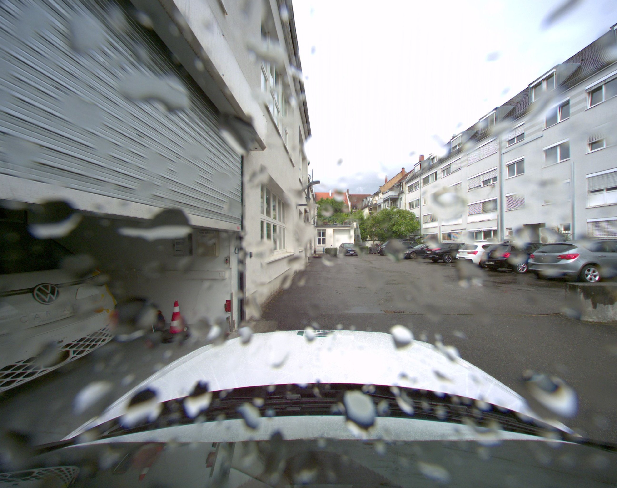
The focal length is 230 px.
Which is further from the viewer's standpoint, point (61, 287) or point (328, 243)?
point (328, 243)

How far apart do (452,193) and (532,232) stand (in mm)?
11590

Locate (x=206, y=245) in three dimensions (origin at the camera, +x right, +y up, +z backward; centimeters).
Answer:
(-179, -5, -388)

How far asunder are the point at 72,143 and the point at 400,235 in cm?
4233

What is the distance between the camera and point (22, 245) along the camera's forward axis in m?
2.67

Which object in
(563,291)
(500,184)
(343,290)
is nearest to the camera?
(563,291)

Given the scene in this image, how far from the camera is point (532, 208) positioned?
65.7 ft

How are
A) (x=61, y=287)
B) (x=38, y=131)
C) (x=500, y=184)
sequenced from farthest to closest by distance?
(x=500, y=184)
(x=61, y=287)
(x=38, y=131)

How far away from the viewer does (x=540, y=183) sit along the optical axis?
1932 centimetres

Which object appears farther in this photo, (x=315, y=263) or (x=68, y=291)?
(x=315, y=263)

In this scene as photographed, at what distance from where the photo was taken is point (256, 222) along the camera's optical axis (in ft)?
15.7

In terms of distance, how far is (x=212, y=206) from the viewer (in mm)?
2944

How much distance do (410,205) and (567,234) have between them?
27128 mm

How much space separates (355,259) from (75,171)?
19.7 meters

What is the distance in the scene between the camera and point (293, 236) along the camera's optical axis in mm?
9854

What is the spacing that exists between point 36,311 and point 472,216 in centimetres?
3338

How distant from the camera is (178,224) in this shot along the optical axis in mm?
2286

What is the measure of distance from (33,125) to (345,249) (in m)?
25.9

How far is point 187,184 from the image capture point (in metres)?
2.45

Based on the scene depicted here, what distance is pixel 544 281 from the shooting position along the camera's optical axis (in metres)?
8.31

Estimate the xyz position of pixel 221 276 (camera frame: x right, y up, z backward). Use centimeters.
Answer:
(-155, -57, -394)

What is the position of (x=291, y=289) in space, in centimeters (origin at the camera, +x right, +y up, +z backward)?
(-68, -143, -717)

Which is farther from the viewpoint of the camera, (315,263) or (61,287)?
(315,263)
